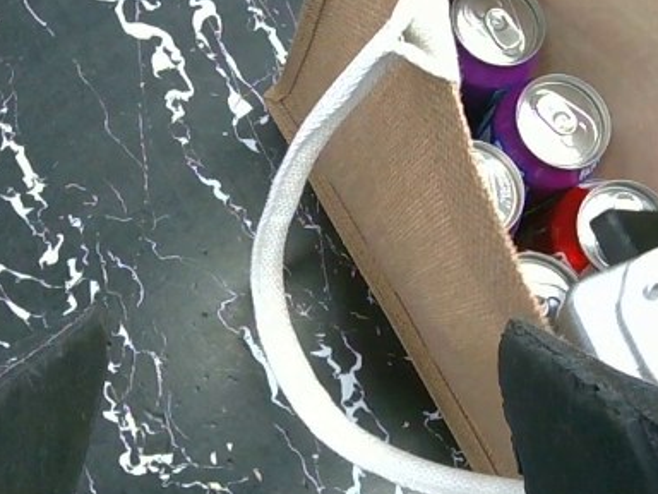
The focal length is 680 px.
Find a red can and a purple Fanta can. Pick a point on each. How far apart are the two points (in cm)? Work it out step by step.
Red can: pixel (556, 228), depth ≈ 36.0 cm
Purple Fanta can: pixel (552, 122), depth ≈ 35.8 cm
Difference across the image ≈ 5.7 cm
Depth difference = 36.0 - 35.8 = 0.2 cm
Straight-line distance = √(difference across the image² + depth difference²) = √(5.7² + 0.2²) = 5.7 cm
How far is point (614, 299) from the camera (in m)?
0.17
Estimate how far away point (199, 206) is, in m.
0.44
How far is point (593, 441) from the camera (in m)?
0.10
